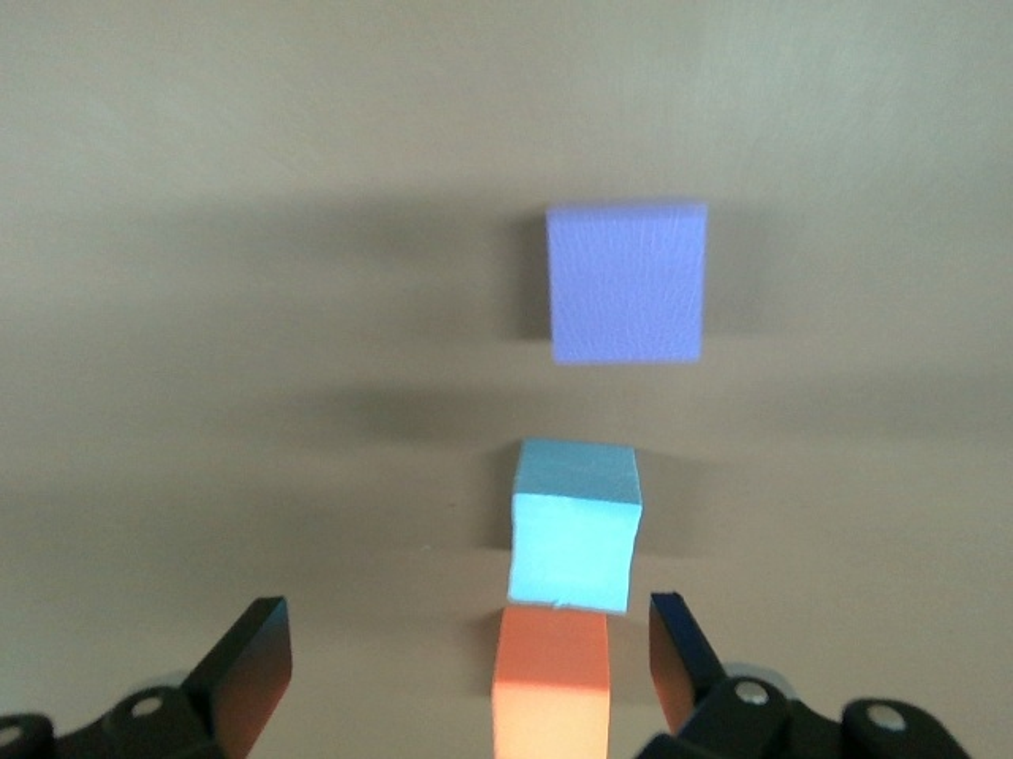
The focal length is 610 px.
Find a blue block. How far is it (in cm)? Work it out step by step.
Location: (624, 261)
Endpoints: (626, 206), (626, 361)
Size in the image = 361 − 206 = 155 px
Physical size ≈ 5.9 cm
Depth = focal length × physical size / size in the image = 610 × 5.9 / 155 = 23.2 cm
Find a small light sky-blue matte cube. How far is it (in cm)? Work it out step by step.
Location: (578, 505)
Endpoints: (566, 605), (584, 444)
Size in the image = √((584 − 566)² + (605 − 444)²) = 162 px
Physical size ≈ 7.9 cm
Depth = focal length × physical size / size in the image = 610 × 7.9 / 162 = 29.7 cm
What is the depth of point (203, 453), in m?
0.349
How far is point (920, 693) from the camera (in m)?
0.354
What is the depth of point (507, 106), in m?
0.264
